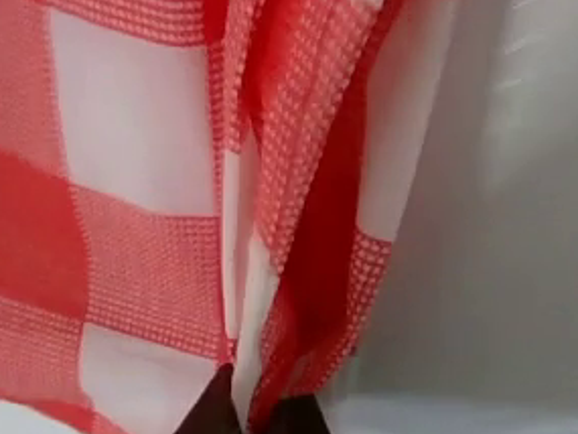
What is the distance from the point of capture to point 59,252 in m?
0.15

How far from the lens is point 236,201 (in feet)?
0.40

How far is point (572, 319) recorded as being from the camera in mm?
114

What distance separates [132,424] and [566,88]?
11.0 cm

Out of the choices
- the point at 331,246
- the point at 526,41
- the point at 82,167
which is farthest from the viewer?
the point at 82,167

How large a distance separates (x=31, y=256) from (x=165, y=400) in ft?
0.13

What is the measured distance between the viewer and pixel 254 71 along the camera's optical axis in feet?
0.36

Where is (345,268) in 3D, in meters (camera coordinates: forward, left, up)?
(0.121, -0.009, -0.008)

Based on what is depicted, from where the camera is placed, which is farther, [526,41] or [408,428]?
[408,428]

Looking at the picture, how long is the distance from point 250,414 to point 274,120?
4.3 centimetres

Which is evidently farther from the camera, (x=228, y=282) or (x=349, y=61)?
(x=228, y=282)

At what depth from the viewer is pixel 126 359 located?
0.16 meters

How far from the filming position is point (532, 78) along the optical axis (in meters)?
0.10

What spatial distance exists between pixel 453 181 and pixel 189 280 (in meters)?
0.05

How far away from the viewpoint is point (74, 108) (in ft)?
0.44

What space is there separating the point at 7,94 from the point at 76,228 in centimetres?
2.6

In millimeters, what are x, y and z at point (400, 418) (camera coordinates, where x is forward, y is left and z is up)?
(140, -20, -36)

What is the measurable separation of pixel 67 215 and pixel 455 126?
0.245 feet

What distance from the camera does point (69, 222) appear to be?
14.7 cm

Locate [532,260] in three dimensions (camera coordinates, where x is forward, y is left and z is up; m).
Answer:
(0.113, -0.035, -0.006)

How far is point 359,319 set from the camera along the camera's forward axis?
125 mm

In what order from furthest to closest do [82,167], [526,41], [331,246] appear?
[82,167] > [331,246] > [526,41]

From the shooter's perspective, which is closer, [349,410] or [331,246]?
[331,246]
